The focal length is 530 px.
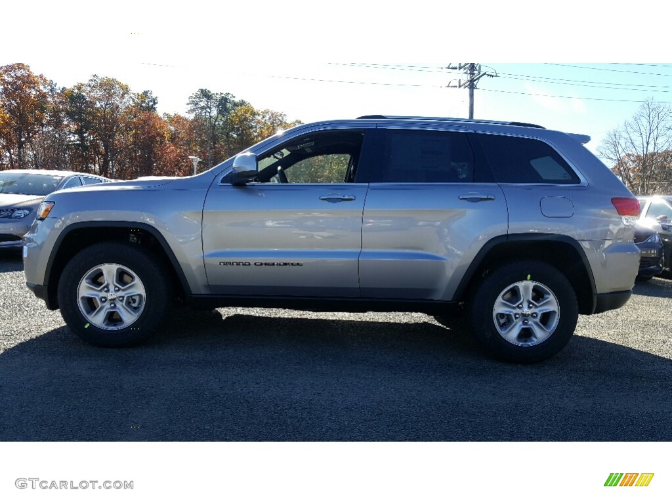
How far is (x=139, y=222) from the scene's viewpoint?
14.4 ft

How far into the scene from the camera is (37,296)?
14.8ft

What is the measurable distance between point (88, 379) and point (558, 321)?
361 centimetres

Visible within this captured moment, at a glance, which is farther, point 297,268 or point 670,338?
point 670,338

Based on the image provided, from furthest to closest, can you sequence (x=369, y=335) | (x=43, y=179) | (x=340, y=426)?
(x=43, y=179), (x=369, y=335), (x=340, y=426)

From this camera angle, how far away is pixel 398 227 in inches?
168

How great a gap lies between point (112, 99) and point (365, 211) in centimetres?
5283

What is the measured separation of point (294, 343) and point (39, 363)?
2.03 metres

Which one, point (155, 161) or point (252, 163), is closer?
point (252, 163)

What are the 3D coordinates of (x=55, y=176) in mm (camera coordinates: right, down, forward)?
(-5735, -1536, 10758)

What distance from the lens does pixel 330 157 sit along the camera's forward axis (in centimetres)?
476

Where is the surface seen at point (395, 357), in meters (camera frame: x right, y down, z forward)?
(0.50, 0.89, 4.44)

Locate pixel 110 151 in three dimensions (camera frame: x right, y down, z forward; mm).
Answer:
(-21899, -9722, 51125)

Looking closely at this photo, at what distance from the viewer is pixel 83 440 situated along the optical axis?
2.82 m

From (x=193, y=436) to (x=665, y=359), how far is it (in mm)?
4083

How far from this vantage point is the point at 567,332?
4.27 m

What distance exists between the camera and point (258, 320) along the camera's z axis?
5.59 metres

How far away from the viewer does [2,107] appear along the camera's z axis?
39938 millimetres

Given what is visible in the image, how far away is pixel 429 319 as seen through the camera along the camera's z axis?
5930mm

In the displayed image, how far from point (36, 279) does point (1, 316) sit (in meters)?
1.32

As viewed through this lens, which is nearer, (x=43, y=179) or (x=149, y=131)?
(x=43, y=179)

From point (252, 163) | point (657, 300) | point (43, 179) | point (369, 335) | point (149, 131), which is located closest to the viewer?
point (252, 163)

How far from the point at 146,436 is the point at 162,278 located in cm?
175
